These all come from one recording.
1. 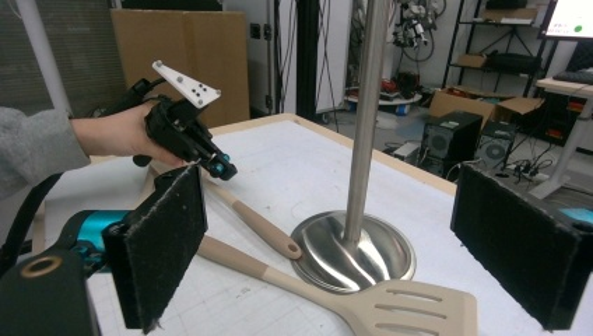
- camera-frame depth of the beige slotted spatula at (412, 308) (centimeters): 25.5
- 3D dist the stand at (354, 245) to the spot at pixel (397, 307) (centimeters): 9.8
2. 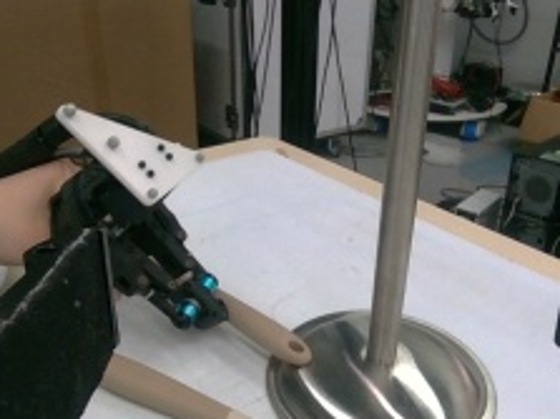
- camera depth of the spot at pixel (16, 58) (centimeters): 176.3
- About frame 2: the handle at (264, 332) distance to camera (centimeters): 37.2
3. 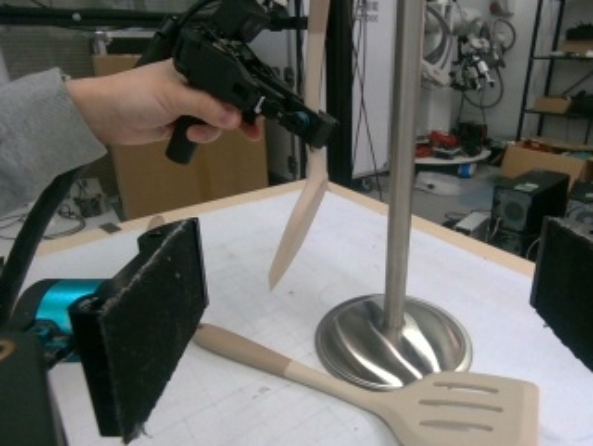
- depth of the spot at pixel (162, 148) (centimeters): 194.3
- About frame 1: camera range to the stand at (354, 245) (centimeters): 35.2
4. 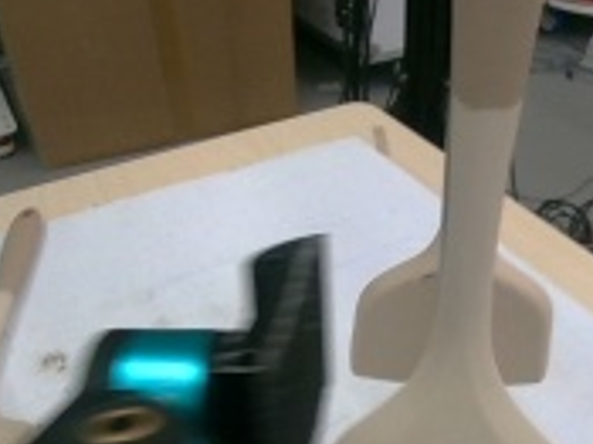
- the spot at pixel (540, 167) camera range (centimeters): 197.6
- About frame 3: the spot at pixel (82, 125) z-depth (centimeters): 31.9
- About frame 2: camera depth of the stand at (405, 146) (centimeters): 28.2
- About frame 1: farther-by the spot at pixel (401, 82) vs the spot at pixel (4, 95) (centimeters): 114.0
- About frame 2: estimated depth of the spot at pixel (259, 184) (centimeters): 66.5
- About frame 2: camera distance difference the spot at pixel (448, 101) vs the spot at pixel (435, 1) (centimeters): 271.0
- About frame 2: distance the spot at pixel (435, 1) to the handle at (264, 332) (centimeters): 23.0
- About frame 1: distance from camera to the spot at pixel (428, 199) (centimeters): 45.9
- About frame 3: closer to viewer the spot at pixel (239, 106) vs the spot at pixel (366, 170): spot at pixel (239, 106)
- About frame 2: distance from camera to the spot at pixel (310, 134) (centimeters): 166.0
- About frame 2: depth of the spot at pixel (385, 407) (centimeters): 32.6
